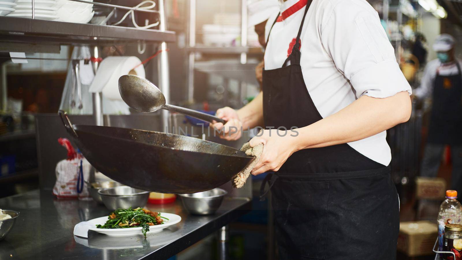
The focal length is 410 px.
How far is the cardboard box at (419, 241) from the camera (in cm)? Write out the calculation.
Edges: (397, 239), (436, 239)
Physical size ≈ 22.2 cm
Size in pixels = 436 - 397 = 39 px
Distance from the camera = focal length × physical size / size in pixels = 410 × 22.2 / 39 = 233.4 cm
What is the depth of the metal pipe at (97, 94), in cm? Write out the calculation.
Edges: (94, 47), (99, 125)
Physical size ≈ 34.2 cm
Size in pixels = √((99 - 94)² + (125 - 47)²) = 78 px
Distance from the camera = focal length × physical size / size in pixels = 410 × 34.2 / 78 = 179.8 cm
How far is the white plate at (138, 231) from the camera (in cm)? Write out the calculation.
Edges: (88, 228), (180, 221)
Physical size ≈ 27.7 cm
Size in pixels = √((180 - 88)² + (228 - 221)²) = 92 px
Distance from the camera = focal length × physical size / size in pixels = 410 × 27.7 / 92 = 123.4 cm
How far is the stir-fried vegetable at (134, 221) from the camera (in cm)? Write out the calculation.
Edges: (96, 227), (165, 218)
Physical size ≈ 21.4 cm
Size in pixels = √((165 - 96)² + (227 - 218)²) = 70 px
Distance from the camera = focal length × physical size / size in pixels = 410 × 21.4 / 70 = 125.3 cm
